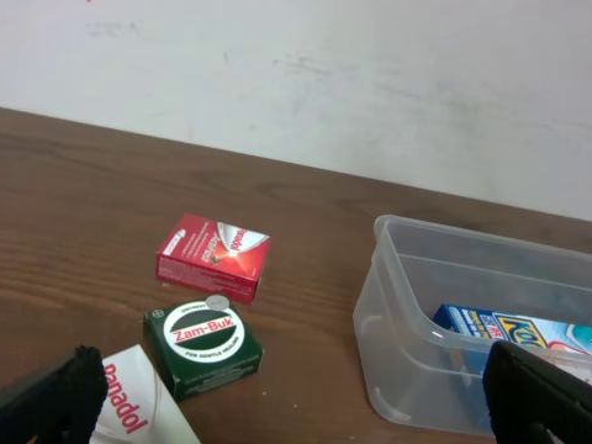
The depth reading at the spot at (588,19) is 54.2 cm.
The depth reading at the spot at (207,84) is 55.6 cm.
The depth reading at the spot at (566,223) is 68.5 cm.
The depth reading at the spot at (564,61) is 56.9 cm.
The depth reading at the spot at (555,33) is 55.0 cm.
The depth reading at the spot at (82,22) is 50.7 cm.
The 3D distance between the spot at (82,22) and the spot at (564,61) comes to 65.8 cm.
